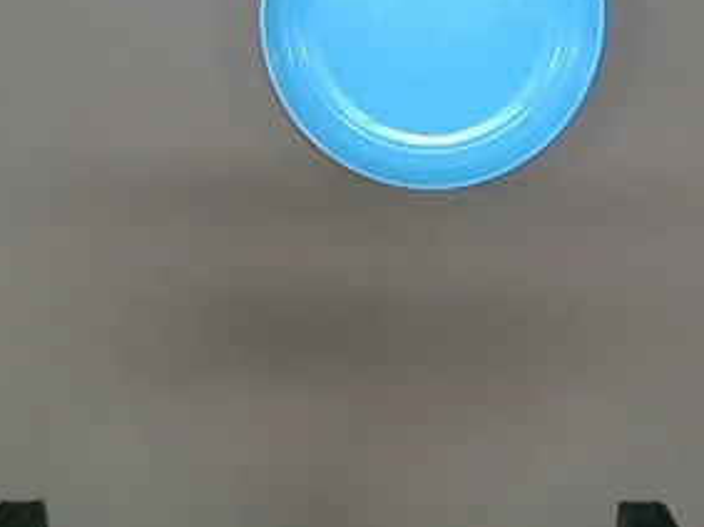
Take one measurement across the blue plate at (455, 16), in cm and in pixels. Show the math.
True size ≈ 19.5 cm
Edges: (262, 16), (603, 16)
Size in pixels = 603 − 262 = 341 px
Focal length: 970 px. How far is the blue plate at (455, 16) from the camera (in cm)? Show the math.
Distance = focal length × true size ÷ size in pixels = 970 × 19.5 ÷ 341 = 55.5 cm
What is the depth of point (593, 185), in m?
0.596
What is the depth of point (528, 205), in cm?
59.9
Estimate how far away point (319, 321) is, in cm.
61.6
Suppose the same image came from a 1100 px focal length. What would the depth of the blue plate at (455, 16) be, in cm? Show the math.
Distance = focal length × true size ÷ size in pixels = 1100 × 19.5 ÷ 341 = 62.9 cm
